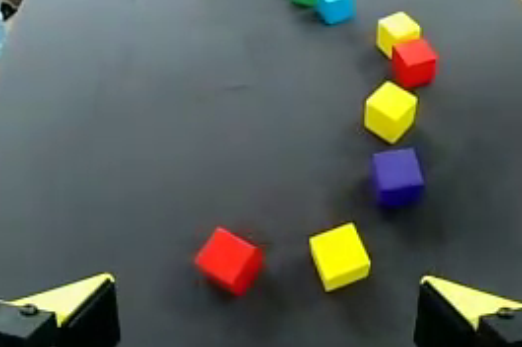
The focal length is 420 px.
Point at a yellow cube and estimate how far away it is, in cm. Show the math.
Location: (339, 255)
Opposite edges: (315, 266), (363, 248)
Span in the image = sqrt((363 - 315)**2 + (266 - 248)**2) = 51 px
Real span ~ 3.2 cm
Distance = focal length * real span / span in the image = 420 * 3.2 / 51 = 26.4 cm
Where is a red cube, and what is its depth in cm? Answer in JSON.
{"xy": [231, 261], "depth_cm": 25.4}
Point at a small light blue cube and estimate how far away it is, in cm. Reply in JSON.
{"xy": [335, 2], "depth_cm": 40.0}
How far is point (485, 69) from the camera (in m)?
0.355
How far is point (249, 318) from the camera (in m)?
0.256
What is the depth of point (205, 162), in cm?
33.9
